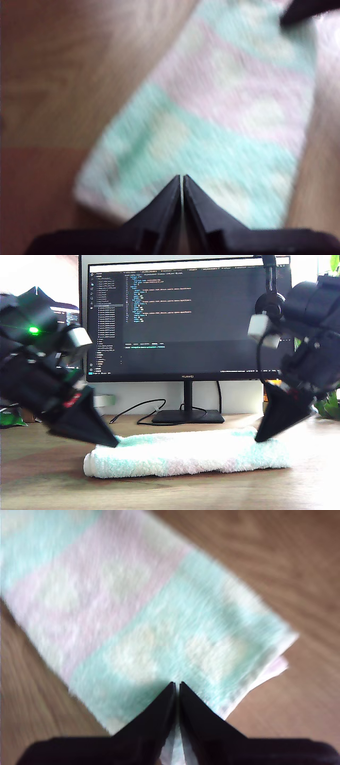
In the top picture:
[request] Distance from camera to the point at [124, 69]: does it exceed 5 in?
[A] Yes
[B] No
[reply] A
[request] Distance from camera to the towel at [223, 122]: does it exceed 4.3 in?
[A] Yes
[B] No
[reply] A
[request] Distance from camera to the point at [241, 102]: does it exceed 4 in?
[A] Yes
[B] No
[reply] A
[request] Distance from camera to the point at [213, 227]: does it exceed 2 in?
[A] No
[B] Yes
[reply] B
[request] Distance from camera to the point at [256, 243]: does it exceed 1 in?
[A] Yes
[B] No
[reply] A
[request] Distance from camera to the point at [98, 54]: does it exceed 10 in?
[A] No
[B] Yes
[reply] A
